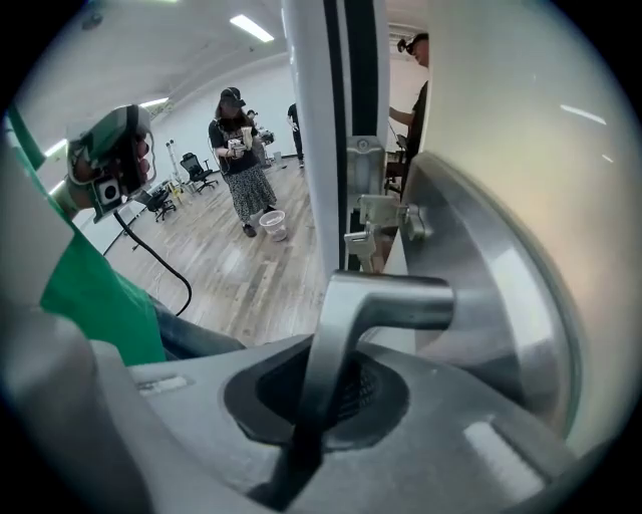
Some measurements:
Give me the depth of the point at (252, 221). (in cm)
187 cm

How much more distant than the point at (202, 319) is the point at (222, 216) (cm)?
105 cm

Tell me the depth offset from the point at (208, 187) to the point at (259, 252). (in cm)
-175 cm

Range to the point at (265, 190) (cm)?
164 cm

